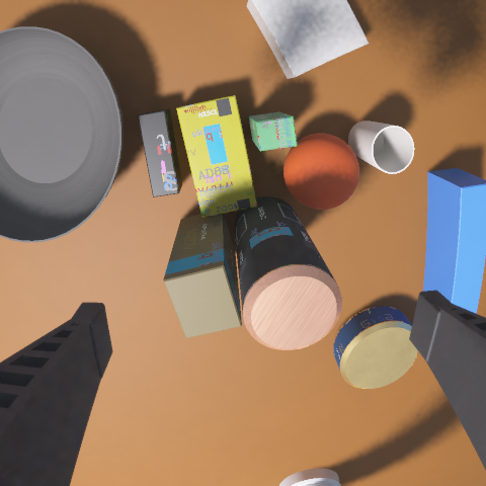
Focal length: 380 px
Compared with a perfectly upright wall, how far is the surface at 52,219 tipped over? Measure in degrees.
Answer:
38
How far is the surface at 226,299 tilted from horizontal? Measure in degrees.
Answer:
1
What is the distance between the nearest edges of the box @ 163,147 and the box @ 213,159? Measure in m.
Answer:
0.008
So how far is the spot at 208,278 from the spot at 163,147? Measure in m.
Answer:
0.106
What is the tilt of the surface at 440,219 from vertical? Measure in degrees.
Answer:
0
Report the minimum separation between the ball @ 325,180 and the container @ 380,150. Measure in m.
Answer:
0.005
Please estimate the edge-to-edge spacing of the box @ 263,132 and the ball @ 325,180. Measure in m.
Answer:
0.006
